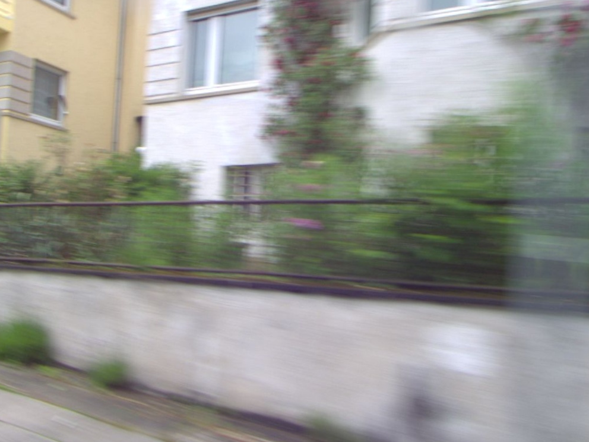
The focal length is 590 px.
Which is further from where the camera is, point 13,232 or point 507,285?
point 13,232

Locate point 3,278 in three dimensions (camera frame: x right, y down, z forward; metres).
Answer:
(-3.06, 0.58, 5.96)

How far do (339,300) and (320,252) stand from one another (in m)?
0.66

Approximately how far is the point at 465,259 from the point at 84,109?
14444 millimetres

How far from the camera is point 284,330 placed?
4449mm

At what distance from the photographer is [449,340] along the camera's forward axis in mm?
3918

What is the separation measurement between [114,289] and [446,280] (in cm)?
291

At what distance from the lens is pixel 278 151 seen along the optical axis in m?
9.22

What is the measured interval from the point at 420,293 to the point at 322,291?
2.29 feet

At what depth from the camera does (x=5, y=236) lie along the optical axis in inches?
251

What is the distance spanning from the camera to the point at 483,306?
3.85 m

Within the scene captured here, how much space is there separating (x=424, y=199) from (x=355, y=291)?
0.80 meters

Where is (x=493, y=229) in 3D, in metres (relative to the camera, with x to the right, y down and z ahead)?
(1.37, 0.06, 4.17)

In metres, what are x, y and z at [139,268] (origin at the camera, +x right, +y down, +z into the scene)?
(-1.44, 0.43, 5.36)

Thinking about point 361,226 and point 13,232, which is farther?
point 13,232

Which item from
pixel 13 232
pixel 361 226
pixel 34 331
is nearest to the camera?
pixel 361 226

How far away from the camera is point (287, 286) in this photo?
14.7ft

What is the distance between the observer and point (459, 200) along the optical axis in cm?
414

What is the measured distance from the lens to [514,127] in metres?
4.19

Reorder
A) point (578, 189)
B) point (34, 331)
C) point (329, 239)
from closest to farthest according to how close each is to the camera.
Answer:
point (578, 189)
point (329, 239)
point (34, 331)

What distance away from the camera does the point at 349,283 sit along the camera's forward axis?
14.8 feet

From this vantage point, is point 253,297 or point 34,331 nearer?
point 253,297

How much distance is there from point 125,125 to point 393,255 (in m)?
14.6
